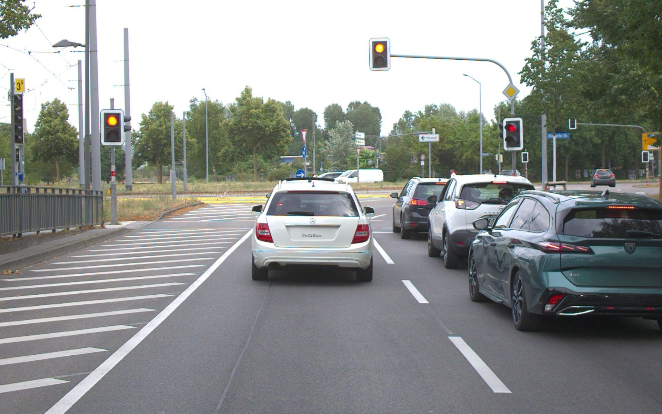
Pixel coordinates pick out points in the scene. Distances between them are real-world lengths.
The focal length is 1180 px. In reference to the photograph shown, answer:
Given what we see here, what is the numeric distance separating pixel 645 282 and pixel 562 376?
2.21 meters

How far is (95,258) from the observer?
68.8ft

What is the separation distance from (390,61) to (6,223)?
60.2 feet

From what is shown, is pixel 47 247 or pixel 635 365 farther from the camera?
pixel 47 247

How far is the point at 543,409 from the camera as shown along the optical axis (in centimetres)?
805

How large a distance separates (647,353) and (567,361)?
1.03m

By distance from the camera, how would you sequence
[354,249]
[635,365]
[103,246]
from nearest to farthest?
[635,365] → [354,249] → [103,246]

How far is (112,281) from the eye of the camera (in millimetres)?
16814

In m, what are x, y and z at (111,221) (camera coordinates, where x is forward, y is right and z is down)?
(29.76, -5.47, 0.46)

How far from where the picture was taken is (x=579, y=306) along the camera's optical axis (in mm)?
11128

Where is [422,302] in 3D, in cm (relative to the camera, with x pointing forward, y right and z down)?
(1477, 117, 123)

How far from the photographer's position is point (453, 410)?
7.99m

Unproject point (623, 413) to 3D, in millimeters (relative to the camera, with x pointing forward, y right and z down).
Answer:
(7972, 1986, 1409)

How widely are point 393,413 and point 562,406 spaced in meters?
1.22

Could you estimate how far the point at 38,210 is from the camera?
2228 cm

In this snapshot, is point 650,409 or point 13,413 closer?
point 13,413

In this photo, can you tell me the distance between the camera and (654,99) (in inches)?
1736

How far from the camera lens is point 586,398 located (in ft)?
27.7

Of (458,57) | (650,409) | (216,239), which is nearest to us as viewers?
(650,409)

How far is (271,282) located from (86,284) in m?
2.57

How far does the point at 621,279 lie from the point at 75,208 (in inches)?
651

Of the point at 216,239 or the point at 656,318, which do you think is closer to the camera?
the point at 656,318

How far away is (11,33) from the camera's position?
62.3 ft
